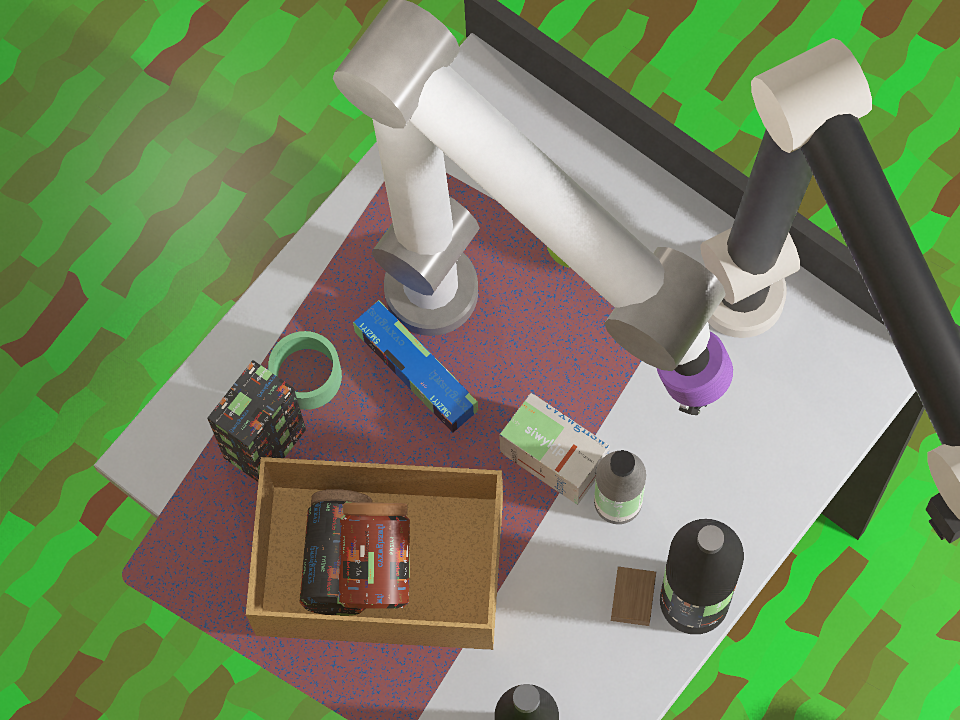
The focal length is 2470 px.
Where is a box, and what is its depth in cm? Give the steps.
Location: (415, 366)
Edge pixels: (364, 313), (467, 419)
Size in pixels = sqrt((467 - 364)^2 + (419 - 313)^2) = 148 px
Physical size: about 19.6 cm
Depth = focal length * physical size / size in pixels = 2470 * 19.6 / 148 = 327.1 cm
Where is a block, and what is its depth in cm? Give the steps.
Location: (633, 596)
Edge pixels: (629, 623), (637, 569)
Size in pixels = sqrt((637 - 629)^2 + (623 - 569)^2) = 55 px
Physical size: about 7.0 cm
Depth = focal length * physical size / size in pixels = 2470 * 7.0 / 55 = 314.4 cm
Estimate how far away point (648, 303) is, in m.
2.690
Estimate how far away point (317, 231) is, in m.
3.297
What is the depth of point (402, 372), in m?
3.187
